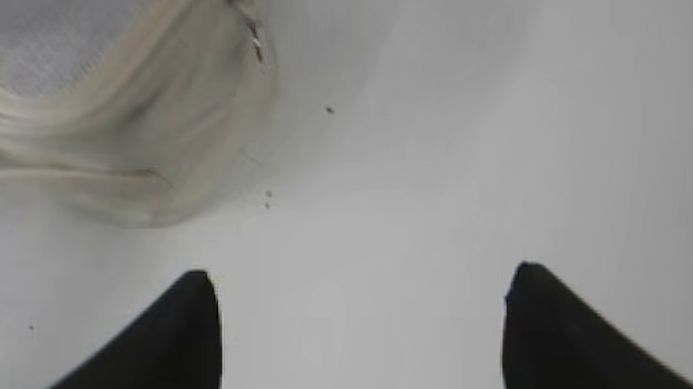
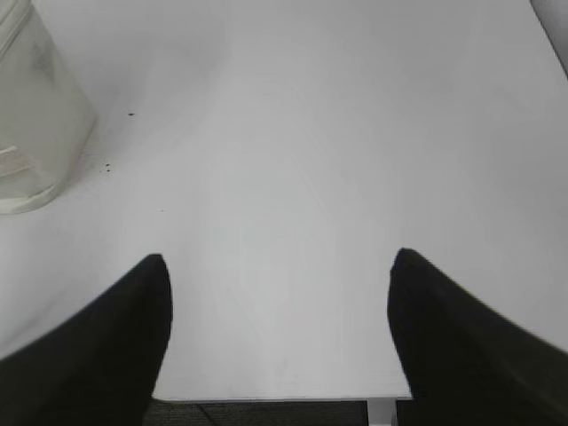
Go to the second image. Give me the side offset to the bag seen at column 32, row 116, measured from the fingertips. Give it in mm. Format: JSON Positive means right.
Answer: {"right_mm": -189}
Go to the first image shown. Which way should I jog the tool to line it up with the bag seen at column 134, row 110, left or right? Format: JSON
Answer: {"answer": "left"}
